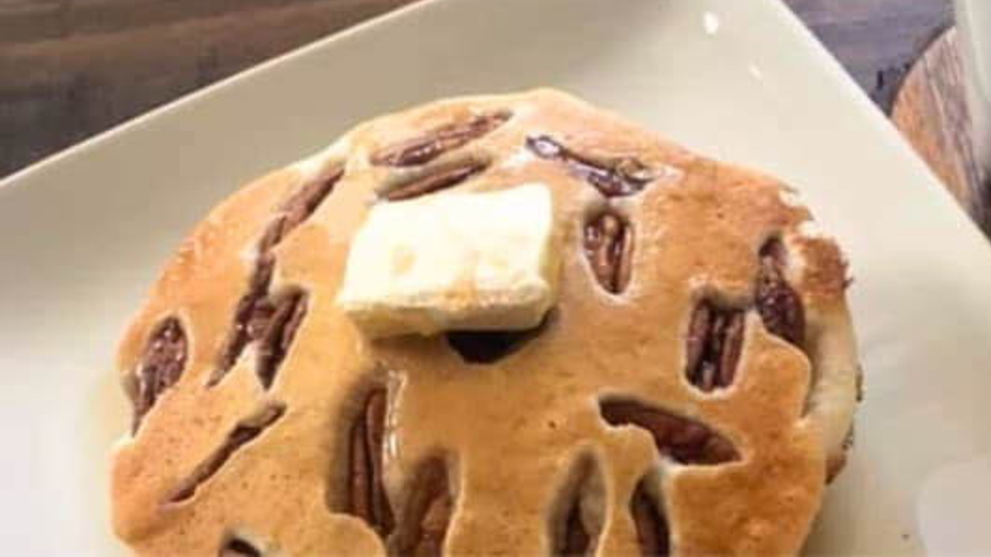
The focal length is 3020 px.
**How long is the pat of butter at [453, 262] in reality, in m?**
About 0.037 m, I think.

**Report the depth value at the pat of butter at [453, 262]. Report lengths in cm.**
Roughly 51.3 cm from the viewpoint.

